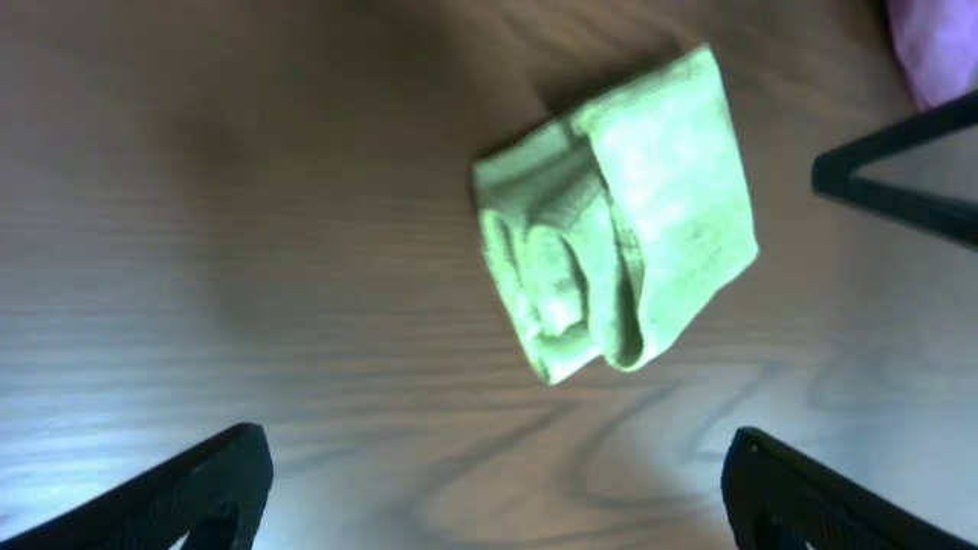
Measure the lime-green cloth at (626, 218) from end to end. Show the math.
Real size: about 12.0 cm
Endpoints: (575, 110), (679, 331)
Size in the image = sqrt((679 - 575)^2 + (331 - 110)^2) = 244 px
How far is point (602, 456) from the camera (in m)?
0.28
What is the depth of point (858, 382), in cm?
41.5
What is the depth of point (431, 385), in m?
0.23
